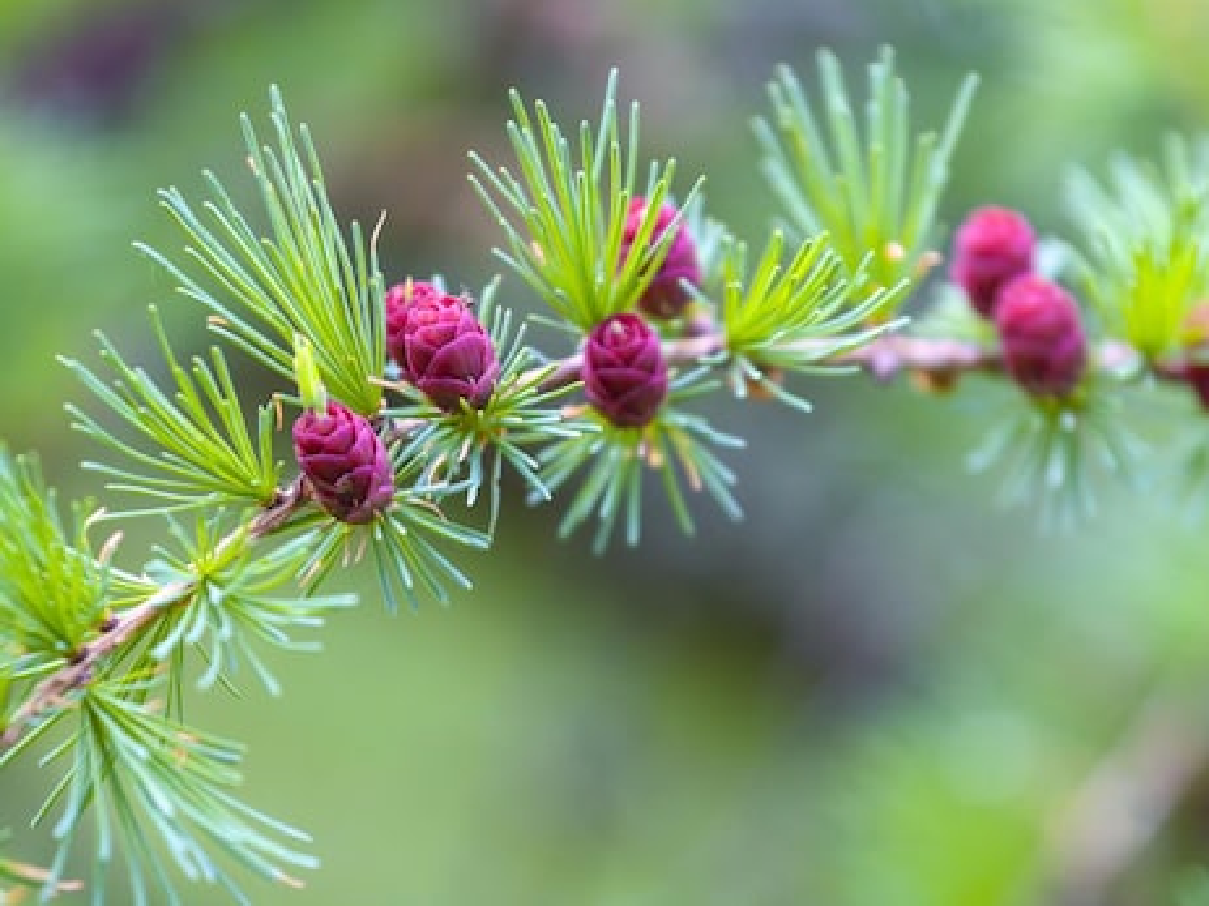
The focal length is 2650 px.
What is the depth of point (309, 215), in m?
0.221
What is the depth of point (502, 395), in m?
0.226
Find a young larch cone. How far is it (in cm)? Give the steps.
Position in the image: (1040, 335)
Edges: (1022, 278), (1061, 395)
Apparent size = √((1061 − 1022)² + (395 − 278)²) = 123 px
Actual size ≈ 1.2 cm
Distance from the camera = focal length × actual size / apparent size = 2650 × 1.2 / 123 = 25.9 cm
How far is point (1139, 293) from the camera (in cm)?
25.7
